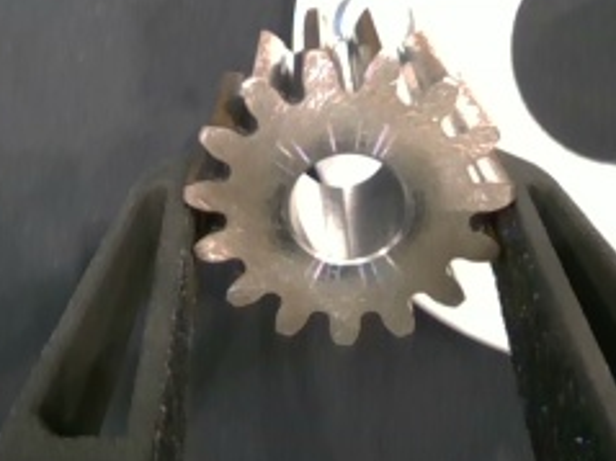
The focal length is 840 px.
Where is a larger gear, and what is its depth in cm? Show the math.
Pixel: (356, 150)
Edges: (279, 305), (434, 55)
Size in pixels = √((434 − 279)² + (305 − 55)²) = 294 px
Actual size ≈ 3.8 cm
Distance = focal length × actual size / size in pixels = 840 × 3.8 / 294 = 10.9 cm
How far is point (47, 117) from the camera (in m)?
0.186
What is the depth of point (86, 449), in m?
0.074
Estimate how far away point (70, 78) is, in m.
0.183
